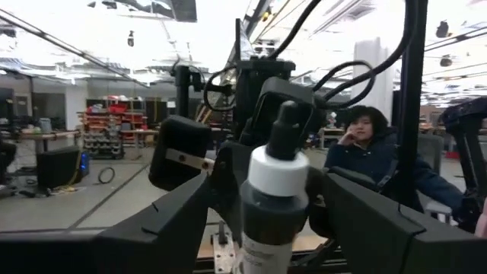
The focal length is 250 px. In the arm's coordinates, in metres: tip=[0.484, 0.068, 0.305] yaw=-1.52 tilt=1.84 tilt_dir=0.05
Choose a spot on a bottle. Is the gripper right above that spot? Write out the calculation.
Bottle: at (272, 194)
Going straight down, the gripper lands at: (268, 182)
Gap right in the picture ≈ 0.001 m
Gap up in the picture ≈ 0.000 m
Picture right, in the arm's axes = (cos(yaw), sin(yaw)) = (cos(-1.52), sin(-1.52)) = (0.051, -0.999)
Picture up, in the arm's axes = (-sin(yaw), cos(yaw)) = (0.999, 0.051)
Move = gap right × picture right + gap up × picture up = 0.001 × (0.051, -0.999) + 0.000 × (0.999, 0.051) = (0.000, -0.001) m
Goal = tip + move = (0.484, 0.068) + (0.000, -0.001) = (0.484, 0.067) m
Length of the move = √(0.000² + (-0.001)²) = 0.001 m
Lined up (within 0.02 m)? 0.001 < 0.02, so yes
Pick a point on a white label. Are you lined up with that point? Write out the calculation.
White label: at (266, 258)
Going straight down, the gripper lands at: (268, 182)
Gap right in the picture ≈ -0.001 m
Gap up in the picture ≈ 0.006 m, ignoring height (the point only appears below the landing spot because of the viewpoint)
Picture right, in the arm's axes = (cos(yaw), sin(yaw)) = (cos(-1.52), sin(-1.52)) = (0.051, -0.999)
Picture up, in the arm's axes = (-sin(yaw), cos(yaw)) = (0.999, 0.051)
Move = gap right × picture right + gap up × picture up = -0.001 × (0.051, -0.999) + 0.006 × (0.999, 0.051) = (0.006, 0.001) m
Goal = tip + move = (0.484, 0.068) + (0.006, 0.001) = (0.490, 0.069) m
Length of the move = √(0.006² + 0.001²) = 0.006 m
Lined up (within 0.02 m)? 0.006 < 0.02, so yes
